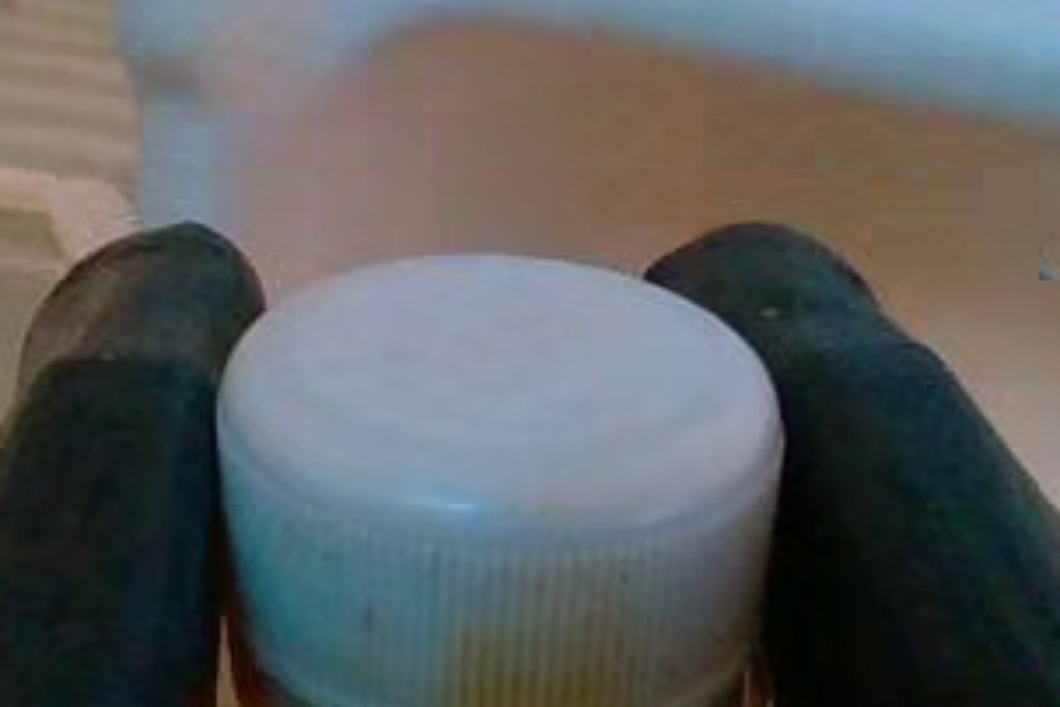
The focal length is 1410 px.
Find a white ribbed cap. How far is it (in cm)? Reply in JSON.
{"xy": [502, 467], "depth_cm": 6.5}
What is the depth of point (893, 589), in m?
0.062
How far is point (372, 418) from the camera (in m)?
0.069
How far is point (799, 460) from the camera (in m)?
0.071
